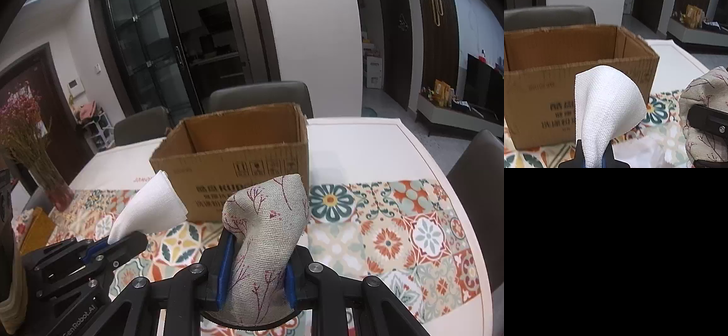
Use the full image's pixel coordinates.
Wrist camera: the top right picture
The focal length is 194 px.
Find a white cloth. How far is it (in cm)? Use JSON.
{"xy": [605, 110], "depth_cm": 11.9}
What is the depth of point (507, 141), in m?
0.316
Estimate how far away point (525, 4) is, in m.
1.331
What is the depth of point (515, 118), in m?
0.252
